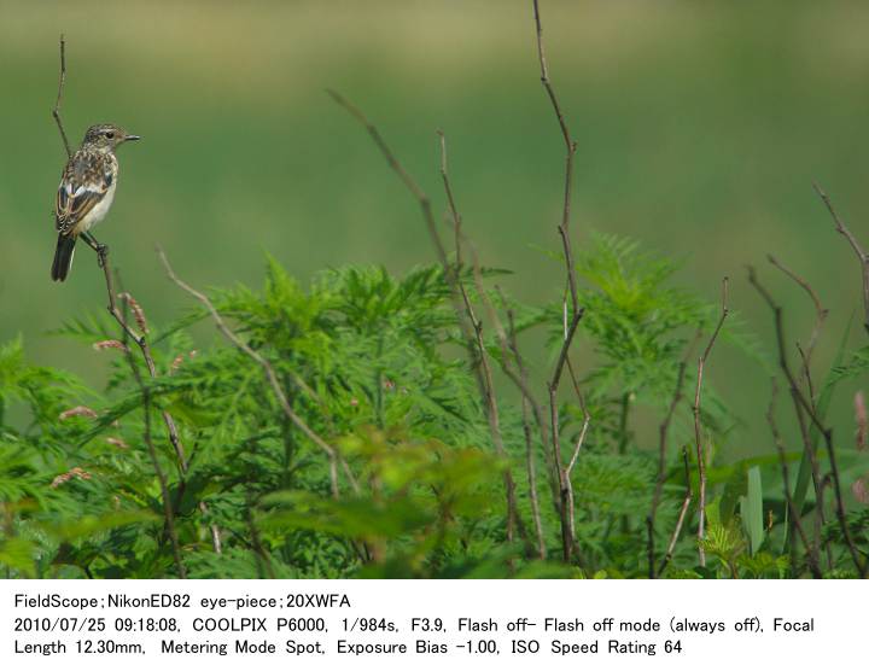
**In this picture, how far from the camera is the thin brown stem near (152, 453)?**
about 3.8 feet

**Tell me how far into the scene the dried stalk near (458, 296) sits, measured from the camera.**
about 4.3 feet

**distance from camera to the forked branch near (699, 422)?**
about 4.4 feet

